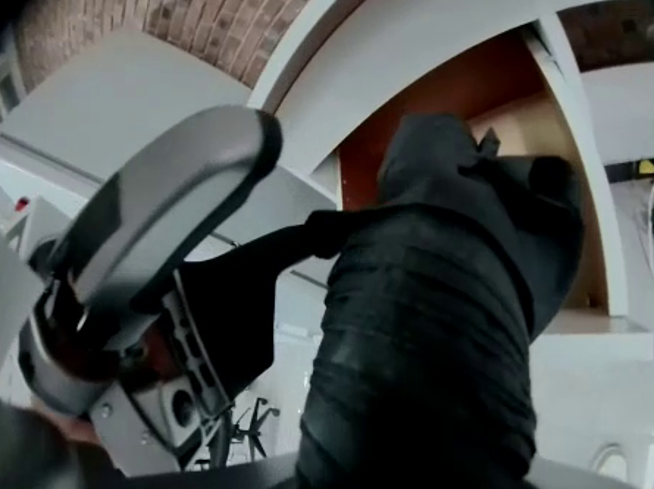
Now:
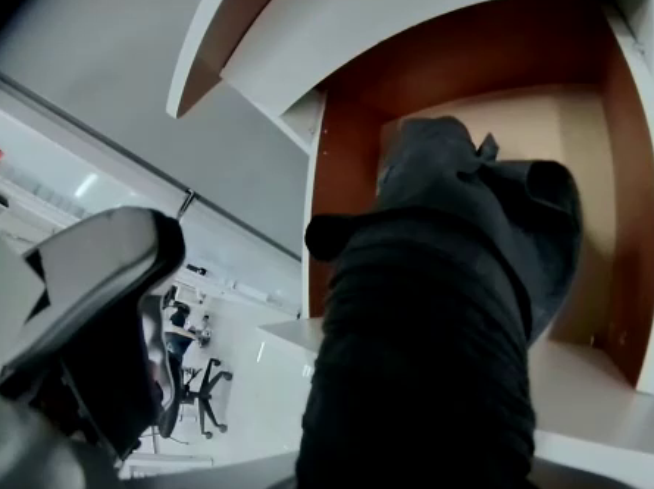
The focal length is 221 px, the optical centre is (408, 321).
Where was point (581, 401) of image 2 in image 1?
[556, 327]
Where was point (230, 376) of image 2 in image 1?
[277, 412]
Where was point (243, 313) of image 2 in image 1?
[285, 352]
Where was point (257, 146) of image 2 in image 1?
[285, 200]
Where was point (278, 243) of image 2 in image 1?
[315, 279]
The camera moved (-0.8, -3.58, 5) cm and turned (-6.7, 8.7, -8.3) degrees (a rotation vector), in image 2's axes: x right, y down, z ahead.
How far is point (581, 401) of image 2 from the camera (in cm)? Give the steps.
Match in image 1: (556, 327)
Lens distortion: too large to triangulate
Depth by eye ≈ 8.2 cm
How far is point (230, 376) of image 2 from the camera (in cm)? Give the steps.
Match in image 1: (277, 412)
Lens distortion: too large to triangulate
Depth by eye ≈ 145.2 cm
